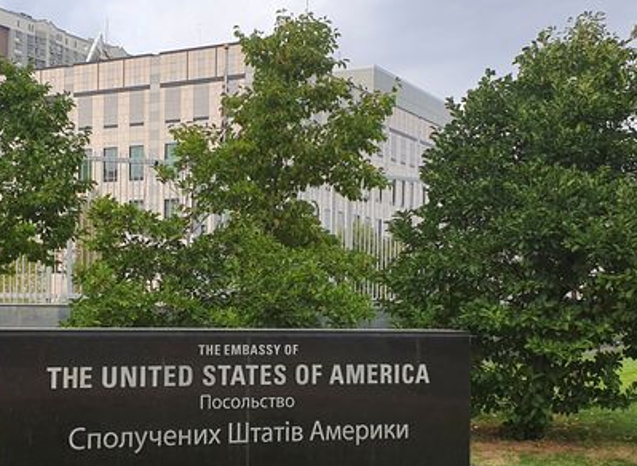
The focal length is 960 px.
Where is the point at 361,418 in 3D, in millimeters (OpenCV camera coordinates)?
(409, 1778, 9176)

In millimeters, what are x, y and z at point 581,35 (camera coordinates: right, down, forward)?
(3549, -2663, 13783)

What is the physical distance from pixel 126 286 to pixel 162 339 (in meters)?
2.80

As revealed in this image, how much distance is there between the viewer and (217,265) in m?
11.7

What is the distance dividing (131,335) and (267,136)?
5.62 metres

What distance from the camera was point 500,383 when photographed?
40.4 feet

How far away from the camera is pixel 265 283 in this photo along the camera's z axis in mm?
11322

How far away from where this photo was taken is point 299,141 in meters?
13.6

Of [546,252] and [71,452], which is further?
[546,252]

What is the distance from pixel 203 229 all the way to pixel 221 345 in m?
4.57

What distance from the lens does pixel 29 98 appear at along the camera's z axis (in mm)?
12658

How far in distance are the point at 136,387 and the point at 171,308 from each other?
124 inches

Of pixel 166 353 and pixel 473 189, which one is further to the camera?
pixel 473 189

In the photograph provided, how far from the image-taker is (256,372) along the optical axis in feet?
28.7

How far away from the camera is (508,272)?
12.6 metres

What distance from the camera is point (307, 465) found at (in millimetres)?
8903

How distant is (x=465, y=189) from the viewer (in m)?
13.0

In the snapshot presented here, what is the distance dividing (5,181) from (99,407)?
16.7ft

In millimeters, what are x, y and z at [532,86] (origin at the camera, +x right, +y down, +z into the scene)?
(2883, -1972, 13669)

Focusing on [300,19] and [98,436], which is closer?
[98,436]

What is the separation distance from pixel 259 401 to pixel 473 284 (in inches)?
188
